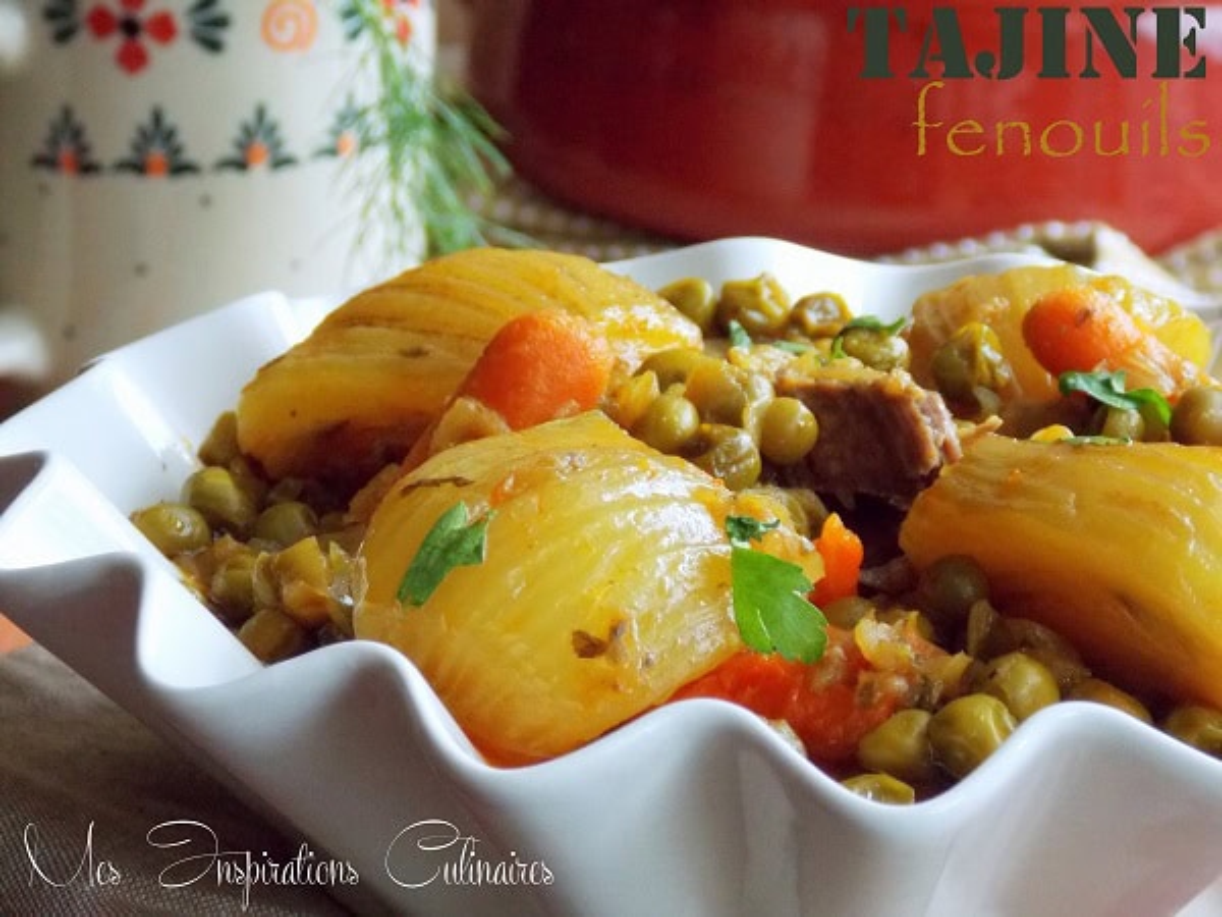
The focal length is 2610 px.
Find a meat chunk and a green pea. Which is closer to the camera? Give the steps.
Meat chunk: pixel (872, 433), depth ≈ 35.4 cm
Green pea: pixel (968, 732), depth ≈ 30.7 cm
Comparison: 30.7 < 35.4
Answer: green pea
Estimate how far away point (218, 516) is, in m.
0.387
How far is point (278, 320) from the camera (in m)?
0.441
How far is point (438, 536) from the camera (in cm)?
31.1
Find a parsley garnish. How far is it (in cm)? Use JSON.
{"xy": [772, 598], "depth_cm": 30.6}
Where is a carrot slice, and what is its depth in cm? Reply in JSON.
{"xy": [809, 695], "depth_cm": 31.7}
